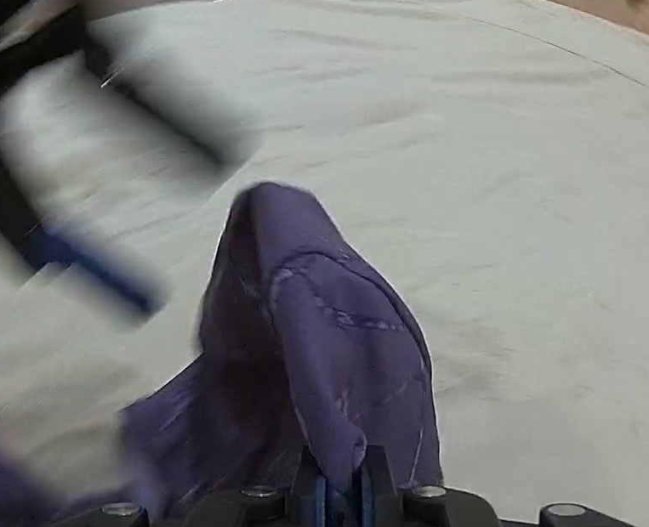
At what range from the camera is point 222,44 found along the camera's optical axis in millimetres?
878

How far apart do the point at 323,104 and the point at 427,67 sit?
247 mm

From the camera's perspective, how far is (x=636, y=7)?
1.218m

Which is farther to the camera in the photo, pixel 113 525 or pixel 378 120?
pixel 378 120

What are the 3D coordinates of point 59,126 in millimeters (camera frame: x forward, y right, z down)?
(609, -273, -147)

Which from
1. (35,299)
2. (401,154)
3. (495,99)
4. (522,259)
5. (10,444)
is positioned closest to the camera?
(10,444)

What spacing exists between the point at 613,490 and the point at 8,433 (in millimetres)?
346

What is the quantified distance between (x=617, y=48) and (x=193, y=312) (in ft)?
3.429

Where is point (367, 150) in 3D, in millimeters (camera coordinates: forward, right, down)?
(653, 44, -119)

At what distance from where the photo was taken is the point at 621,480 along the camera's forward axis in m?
0.326

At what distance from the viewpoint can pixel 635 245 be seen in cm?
56.6

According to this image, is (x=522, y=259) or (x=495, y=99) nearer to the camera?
(x=522, y=259)

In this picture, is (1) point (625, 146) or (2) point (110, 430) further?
(1) point (625, 146)

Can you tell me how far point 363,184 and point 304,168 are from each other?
6.0 centimetres

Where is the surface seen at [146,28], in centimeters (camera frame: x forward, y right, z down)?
(92.4, -27.7, -37.4)

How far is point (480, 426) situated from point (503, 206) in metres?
0.292

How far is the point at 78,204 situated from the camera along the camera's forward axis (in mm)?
509

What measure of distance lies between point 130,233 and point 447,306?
0.822 ft

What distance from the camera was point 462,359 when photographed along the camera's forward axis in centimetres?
40.5

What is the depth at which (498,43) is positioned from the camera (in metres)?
1.039

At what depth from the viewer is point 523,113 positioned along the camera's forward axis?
31.84 inches

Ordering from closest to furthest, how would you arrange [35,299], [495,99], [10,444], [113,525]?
1. [113,525]
2. [10,444]
3. [35,299]
4. [495,99]

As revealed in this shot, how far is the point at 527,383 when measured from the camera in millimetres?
391
